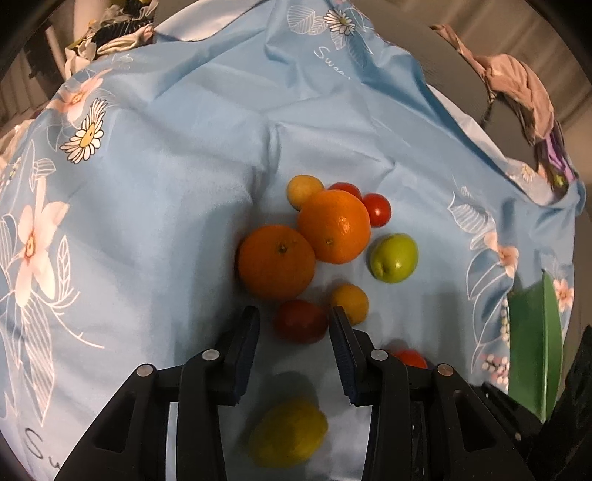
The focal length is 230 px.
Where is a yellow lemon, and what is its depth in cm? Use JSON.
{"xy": [291, 431], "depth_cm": 8.2}
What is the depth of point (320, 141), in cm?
16.0
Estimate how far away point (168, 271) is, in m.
0.113
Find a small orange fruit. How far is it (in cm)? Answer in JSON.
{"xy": [276, 259], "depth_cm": 10.9}
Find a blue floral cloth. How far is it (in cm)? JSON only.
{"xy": [132, 191], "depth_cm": 12.0}
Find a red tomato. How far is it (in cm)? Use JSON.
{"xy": [377, 204], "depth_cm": 16.4}
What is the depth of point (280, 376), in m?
0.118
